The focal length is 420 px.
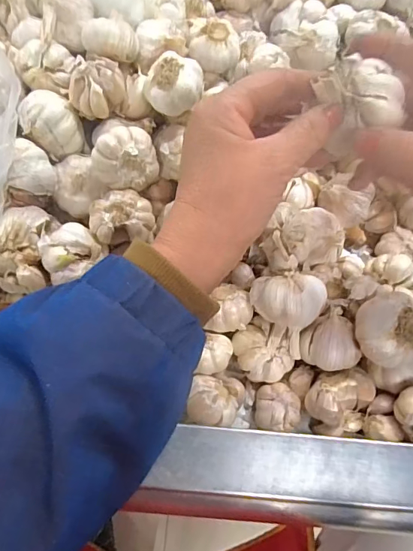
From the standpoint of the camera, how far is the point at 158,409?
215mm

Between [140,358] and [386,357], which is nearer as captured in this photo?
[140,358]

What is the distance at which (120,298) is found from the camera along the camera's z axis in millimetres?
204

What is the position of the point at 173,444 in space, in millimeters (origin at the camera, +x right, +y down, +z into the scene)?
(-20, 103, 256)

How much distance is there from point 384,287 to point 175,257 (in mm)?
190

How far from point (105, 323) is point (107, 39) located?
0.218 metres

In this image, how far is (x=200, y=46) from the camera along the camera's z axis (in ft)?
1.081

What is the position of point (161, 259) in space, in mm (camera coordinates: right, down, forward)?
(-22, -8, 211)

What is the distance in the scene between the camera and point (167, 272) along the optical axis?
0.689 feet

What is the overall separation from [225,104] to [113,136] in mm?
104

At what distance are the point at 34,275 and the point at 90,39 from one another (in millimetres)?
175

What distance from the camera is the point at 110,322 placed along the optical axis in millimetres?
199

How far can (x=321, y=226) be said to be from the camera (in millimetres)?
339

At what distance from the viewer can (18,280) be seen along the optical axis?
29.1cm

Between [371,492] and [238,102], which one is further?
[371,492]

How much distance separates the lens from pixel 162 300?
206mm

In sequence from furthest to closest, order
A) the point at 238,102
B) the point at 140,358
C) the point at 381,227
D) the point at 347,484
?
the point at 381,227 > the point at 347,484 > the point at 238,102 > the point at 140,358

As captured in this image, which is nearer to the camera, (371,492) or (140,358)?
(140,358)

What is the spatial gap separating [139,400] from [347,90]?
0.668ft

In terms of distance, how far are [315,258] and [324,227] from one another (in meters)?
0.026

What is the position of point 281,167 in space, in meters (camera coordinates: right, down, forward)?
(0.038, -0.055, 0.214)

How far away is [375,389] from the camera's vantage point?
1.008 feet

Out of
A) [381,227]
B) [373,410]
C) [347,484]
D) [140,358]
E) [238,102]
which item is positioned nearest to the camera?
[140,358]
